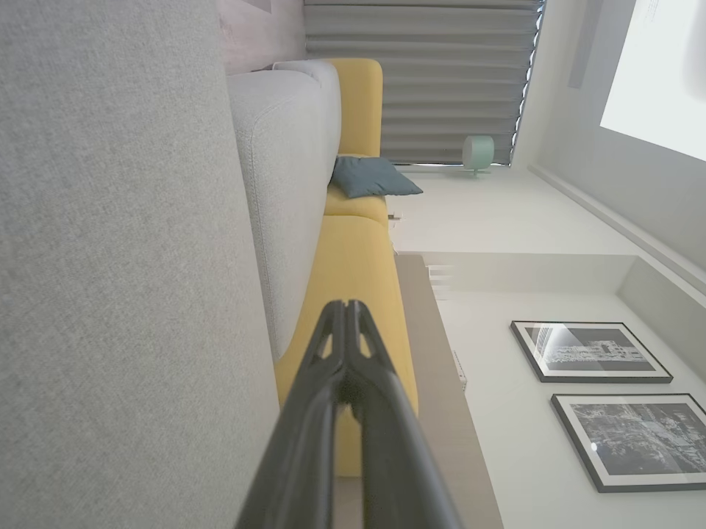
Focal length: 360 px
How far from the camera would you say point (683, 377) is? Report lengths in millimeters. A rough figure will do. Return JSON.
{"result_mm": 1652}

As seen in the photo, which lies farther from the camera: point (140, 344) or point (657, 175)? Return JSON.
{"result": "point (657, 175)"}

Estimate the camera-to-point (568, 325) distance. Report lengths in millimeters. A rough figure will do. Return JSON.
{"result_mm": 1933}

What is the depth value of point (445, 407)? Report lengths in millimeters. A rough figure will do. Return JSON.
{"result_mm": 1181}

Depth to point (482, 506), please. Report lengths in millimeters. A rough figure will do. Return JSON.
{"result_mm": 905}

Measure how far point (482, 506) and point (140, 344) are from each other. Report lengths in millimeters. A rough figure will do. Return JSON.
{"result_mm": 1025}

